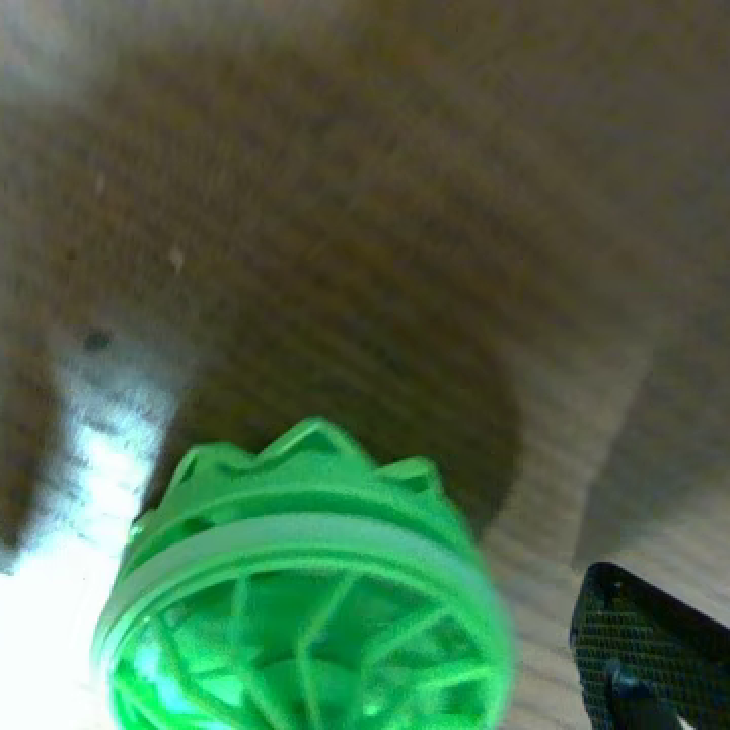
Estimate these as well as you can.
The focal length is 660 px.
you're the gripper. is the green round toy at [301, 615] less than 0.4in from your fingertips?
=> nope
